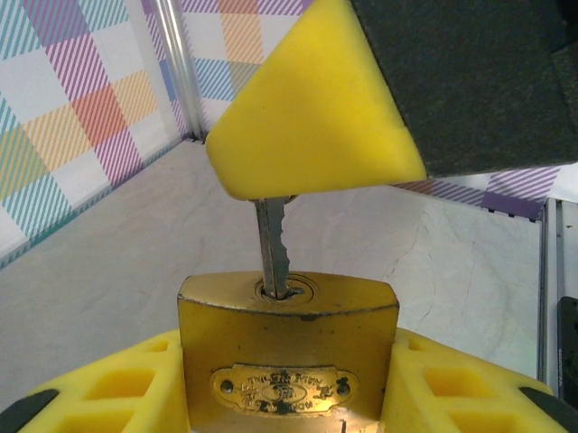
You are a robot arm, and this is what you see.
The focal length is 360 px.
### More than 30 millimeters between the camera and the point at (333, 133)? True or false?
True.

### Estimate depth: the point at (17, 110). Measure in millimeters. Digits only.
534

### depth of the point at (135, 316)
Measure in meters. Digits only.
0.458

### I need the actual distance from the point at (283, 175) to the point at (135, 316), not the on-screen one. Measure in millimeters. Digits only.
456

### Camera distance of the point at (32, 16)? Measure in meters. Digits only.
0.523

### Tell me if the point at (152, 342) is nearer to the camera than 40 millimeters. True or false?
False.

